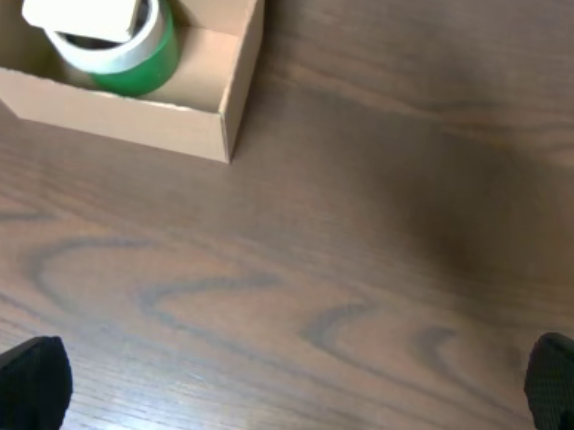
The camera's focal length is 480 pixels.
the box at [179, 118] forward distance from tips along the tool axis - 25.9 cm
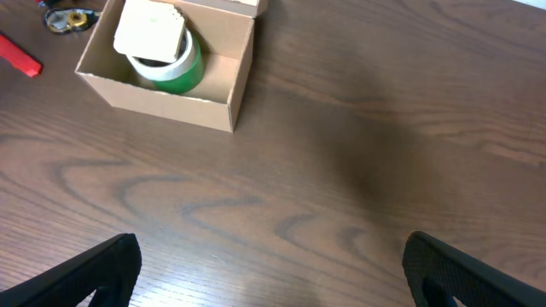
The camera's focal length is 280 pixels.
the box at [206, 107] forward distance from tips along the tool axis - 26.2 cm
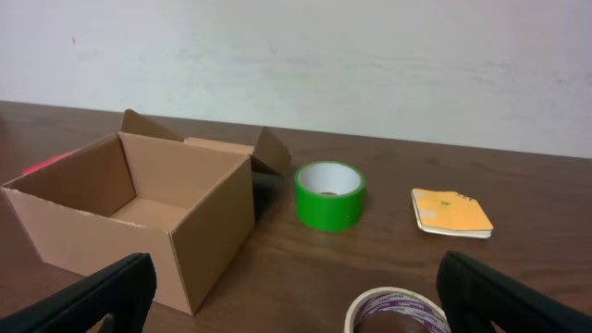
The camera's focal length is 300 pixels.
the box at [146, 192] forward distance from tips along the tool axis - 28.6 cm
